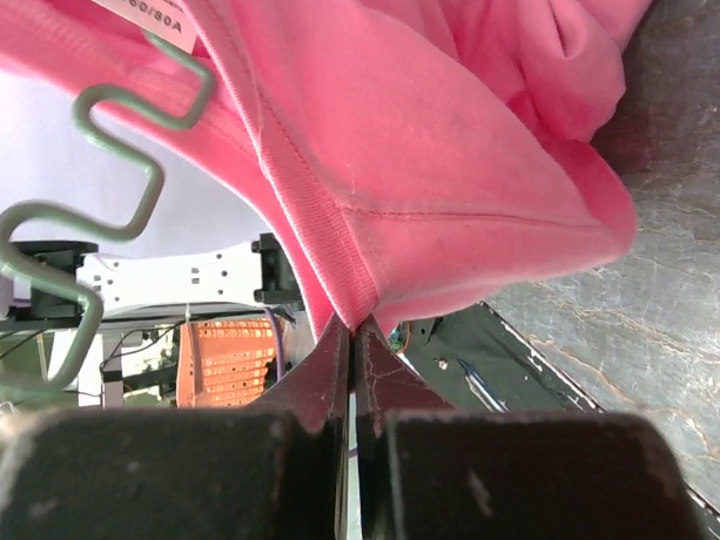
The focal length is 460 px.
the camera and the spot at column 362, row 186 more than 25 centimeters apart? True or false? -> False.
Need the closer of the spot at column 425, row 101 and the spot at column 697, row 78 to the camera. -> The spot at column 425, row 101.
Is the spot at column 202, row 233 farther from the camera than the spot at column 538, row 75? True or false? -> True.
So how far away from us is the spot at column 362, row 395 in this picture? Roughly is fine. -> 9 centimeters.
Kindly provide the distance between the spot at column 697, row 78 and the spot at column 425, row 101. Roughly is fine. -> 17 centimeters.
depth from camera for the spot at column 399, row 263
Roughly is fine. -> 15 centimeters.
